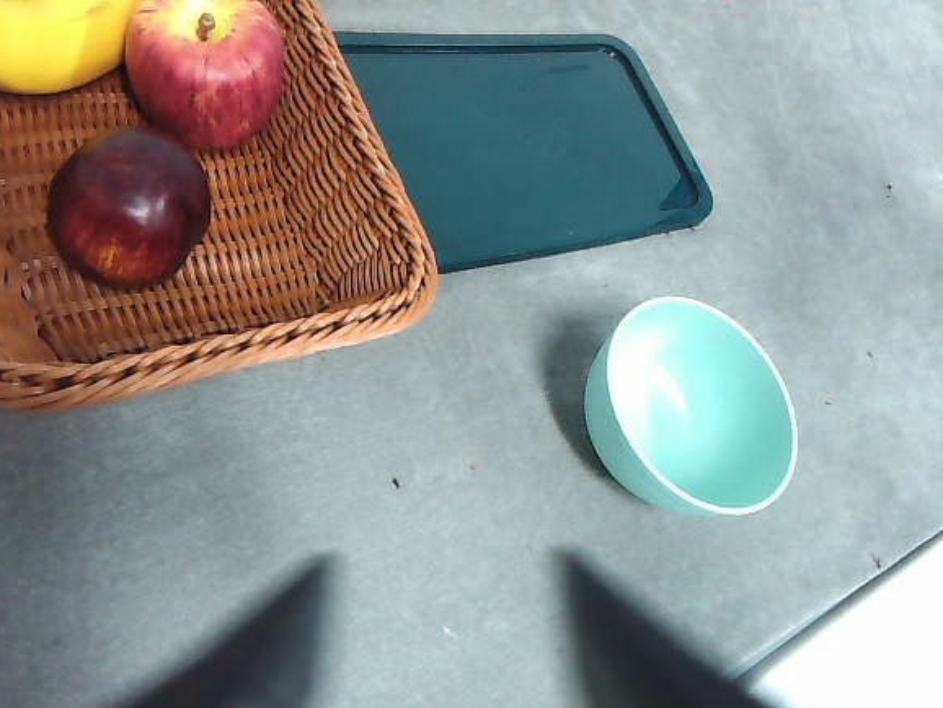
How far is it from the plum at (x=128, y=206) over to the apple at (x=209, y=69)?
Answer: 76 mm.
Does a 200 mm opening suffice to grasp the plum at (x=128, y=206) across its width? (yes/no)
Answer: Yes.
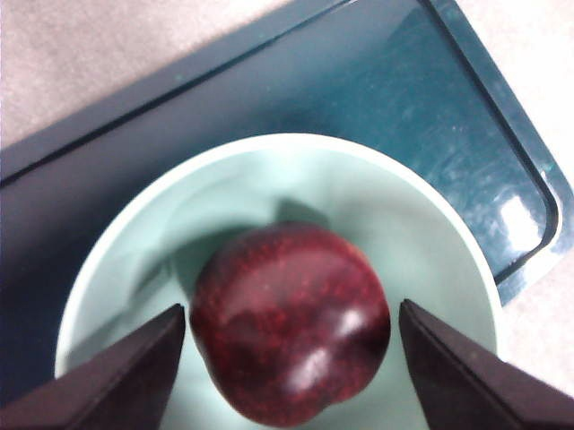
Does a 80 mm opening suffice to grasp the glossy dark purple-red round plum at (x=291, y=323) across its width? (yes/no)
Answer: Yes.
